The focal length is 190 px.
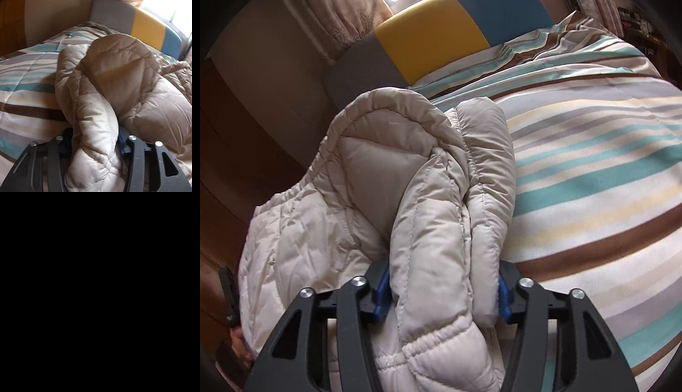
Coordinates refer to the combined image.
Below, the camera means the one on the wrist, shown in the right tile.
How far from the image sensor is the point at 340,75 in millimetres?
672

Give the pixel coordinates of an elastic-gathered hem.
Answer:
[290,192]

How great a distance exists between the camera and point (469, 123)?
13.3cm

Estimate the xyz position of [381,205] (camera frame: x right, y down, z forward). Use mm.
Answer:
(-42, 3, 128)

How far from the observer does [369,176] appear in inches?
5.02

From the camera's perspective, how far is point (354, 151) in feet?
0.421

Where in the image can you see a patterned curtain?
(345, 27)

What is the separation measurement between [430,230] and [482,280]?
36 millimetres

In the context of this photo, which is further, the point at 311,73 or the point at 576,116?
the point at 311,73

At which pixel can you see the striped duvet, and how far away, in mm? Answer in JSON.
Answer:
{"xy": [591, 181], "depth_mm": 101}

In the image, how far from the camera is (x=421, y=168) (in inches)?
4.51

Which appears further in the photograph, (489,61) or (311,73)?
(311,73)

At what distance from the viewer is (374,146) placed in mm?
125

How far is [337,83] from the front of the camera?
2.285 ft

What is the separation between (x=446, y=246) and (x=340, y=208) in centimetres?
11.4

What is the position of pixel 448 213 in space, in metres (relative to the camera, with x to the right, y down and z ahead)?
(0.004, 0.006, 0.096)

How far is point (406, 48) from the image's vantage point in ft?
1.938

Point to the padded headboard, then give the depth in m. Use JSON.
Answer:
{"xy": [428, 45], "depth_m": 0.583}

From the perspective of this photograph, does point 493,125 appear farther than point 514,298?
Yes

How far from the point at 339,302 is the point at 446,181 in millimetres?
83

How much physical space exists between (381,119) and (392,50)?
0.796m
